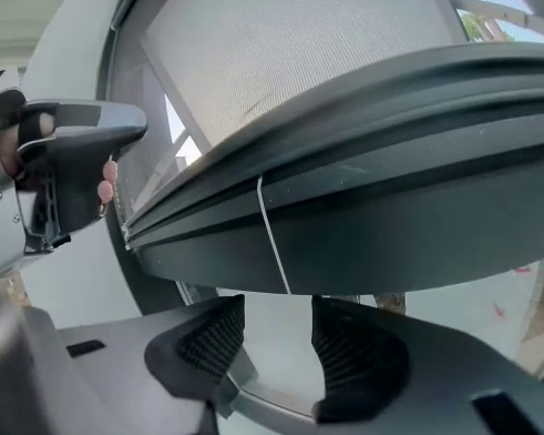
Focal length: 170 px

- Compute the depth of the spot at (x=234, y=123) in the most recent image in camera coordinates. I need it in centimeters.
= 46.2
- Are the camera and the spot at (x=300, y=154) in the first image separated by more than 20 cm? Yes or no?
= no
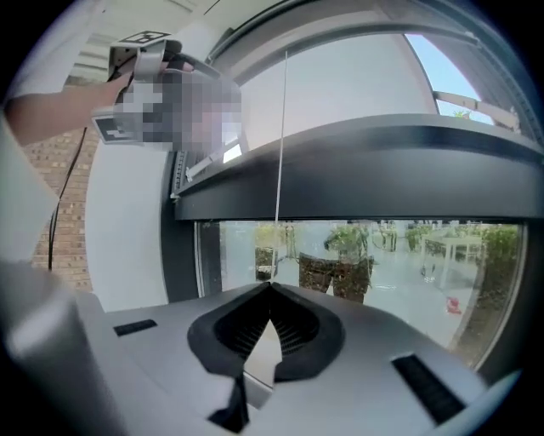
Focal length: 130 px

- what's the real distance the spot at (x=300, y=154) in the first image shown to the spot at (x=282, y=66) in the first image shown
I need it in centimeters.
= 41.9
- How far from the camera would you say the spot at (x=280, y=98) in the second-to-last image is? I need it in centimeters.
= 37.8
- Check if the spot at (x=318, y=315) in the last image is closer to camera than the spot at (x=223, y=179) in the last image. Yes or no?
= yes
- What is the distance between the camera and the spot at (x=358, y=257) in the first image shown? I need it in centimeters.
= 9.5
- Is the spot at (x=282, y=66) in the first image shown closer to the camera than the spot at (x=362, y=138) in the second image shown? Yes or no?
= no
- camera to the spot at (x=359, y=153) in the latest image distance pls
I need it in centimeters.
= 10.1
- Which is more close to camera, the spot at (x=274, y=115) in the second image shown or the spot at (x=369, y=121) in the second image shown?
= spot at (x=369, y=121) in the second image shown
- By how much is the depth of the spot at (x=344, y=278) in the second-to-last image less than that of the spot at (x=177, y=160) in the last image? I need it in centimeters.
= 24.7
